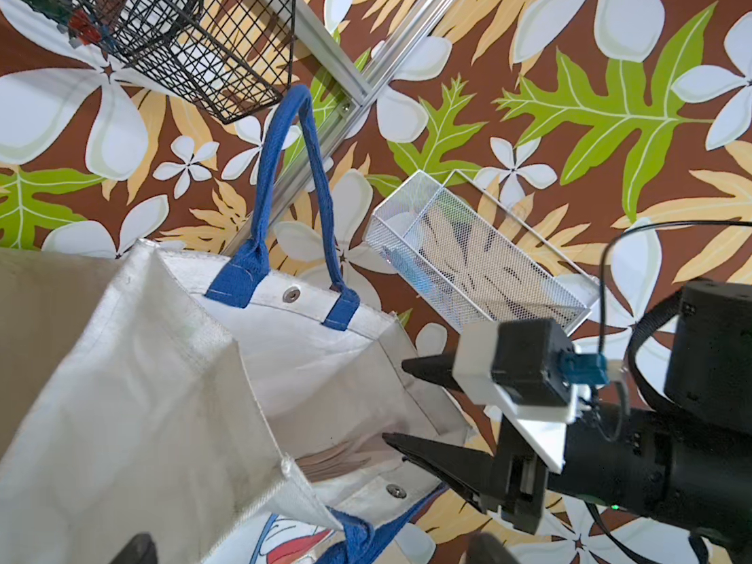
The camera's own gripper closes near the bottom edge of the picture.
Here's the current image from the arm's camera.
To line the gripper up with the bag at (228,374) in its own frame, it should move 4 centimeters to the left and 4 centimeters down.
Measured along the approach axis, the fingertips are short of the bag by 13 centimeters.
